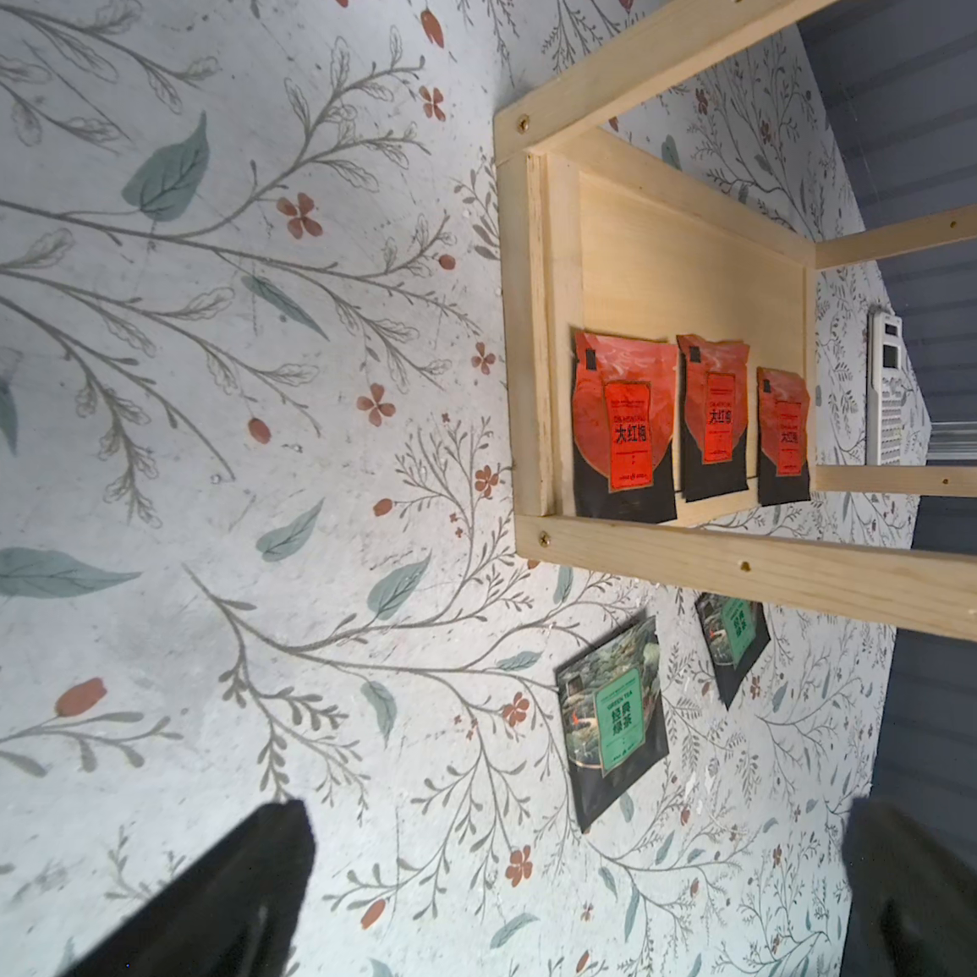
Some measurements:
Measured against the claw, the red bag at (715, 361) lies right.
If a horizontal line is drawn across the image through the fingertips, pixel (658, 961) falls below it.
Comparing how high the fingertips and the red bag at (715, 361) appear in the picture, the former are lower.
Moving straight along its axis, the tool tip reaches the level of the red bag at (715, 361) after 27.1 cm.
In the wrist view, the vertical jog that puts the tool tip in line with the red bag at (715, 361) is 0.9 cm up.
